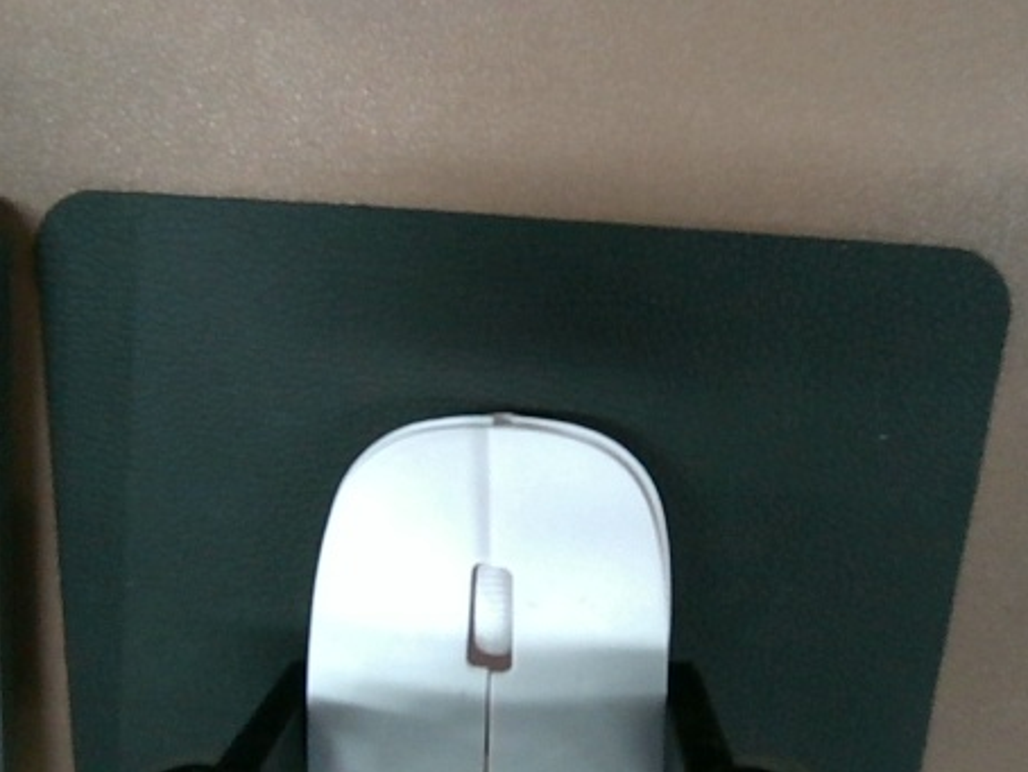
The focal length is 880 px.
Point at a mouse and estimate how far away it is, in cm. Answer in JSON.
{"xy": [490, 625], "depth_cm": 13.2}
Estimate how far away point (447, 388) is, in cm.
14.8
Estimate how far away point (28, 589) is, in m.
0.16
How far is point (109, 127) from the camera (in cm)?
13.9
